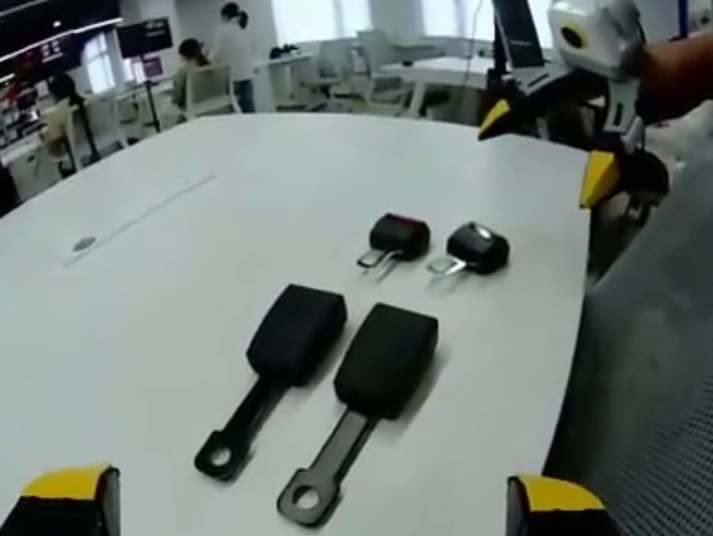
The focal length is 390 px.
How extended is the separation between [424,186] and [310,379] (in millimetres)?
333

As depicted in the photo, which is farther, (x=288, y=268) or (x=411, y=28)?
(x=411, y=28)

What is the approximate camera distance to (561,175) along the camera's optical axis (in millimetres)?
547

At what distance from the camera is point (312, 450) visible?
8.48 inches

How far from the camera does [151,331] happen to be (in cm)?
30.6

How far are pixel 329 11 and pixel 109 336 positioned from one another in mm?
5030

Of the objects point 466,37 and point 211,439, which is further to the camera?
point 466,37

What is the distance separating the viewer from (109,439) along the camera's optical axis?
0.21 m

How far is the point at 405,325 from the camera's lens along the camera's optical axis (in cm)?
25.6

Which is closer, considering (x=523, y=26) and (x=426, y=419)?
(x=426, y=419)

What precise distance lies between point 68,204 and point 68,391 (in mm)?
532

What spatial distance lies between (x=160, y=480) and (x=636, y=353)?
0.34 meters

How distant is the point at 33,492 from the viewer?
60mm

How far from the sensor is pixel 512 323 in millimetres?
296

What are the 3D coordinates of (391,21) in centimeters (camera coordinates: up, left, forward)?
(286.3, -48.4, 386.9)

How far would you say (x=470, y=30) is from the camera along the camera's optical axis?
139.20 inches

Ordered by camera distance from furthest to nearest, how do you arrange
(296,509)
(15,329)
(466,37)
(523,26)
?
(466,37)
(523,26)
(15,329)
(296,509)

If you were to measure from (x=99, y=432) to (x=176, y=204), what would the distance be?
1.254 ft

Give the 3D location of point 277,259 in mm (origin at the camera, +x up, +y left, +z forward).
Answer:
(8, 79, 385)

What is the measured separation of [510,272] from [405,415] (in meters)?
0.18

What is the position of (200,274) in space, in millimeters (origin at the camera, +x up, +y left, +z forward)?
(-6, 157, 372)

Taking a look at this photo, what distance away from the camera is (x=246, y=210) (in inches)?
19.11

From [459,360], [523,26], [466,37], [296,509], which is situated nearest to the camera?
[296,509]
